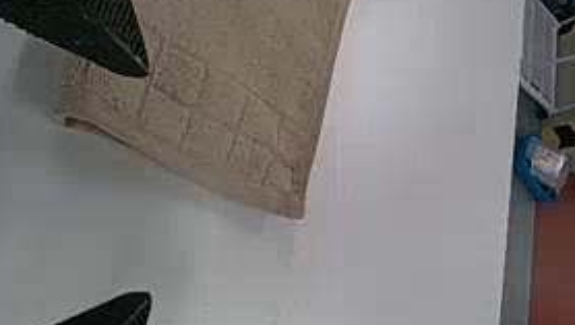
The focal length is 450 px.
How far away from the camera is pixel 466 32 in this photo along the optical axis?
0.466 metres

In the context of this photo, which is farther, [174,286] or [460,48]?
[460,48]

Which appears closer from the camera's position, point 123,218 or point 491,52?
point 123,218

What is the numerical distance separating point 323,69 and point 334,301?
16.8 centimetres

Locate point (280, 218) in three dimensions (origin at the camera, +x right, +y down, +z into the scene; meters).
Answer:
(-0.004, 0.038, 0.302)

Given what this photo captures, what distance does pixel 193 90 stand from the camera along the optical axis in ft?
0.904

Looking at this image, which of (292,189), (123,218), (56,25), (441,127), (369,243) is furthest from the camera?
(441,127)

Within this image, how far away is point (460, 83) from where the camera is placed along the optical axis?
1.460 ft

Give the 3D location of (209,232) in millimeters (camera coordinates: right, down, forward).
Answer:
(-46, 42, 273)

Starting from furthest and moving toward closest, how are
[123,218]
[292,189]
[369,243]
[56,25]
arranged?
[369,243], [292,189], [123,218], [56,25]

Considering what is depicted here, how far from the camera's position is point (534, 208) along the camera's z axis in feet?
6.821

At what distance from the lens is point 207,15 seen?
28.6cm

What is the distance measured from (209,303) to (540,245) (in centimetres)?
222.2

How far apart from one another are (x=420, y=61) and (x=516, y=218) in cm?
184.3

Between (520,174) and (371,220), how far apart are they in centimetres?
194.0

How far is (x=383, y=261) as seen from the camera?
0.348 m

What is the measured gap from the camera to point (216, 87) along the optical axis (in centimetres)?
28.4

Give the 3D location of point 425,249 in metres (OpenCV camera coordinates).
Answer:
(0.119, 0.075, 0.377)

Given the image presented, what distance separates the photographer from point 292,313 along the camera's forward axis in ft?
0.967

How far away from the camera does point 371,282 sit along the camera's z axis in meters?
0.337

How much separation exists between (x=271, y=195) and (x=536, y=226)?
2171 mm

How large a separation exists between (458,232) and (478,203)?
0.047 metres

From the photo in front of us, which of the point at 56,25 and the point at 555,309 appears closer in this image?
the point at 56,25
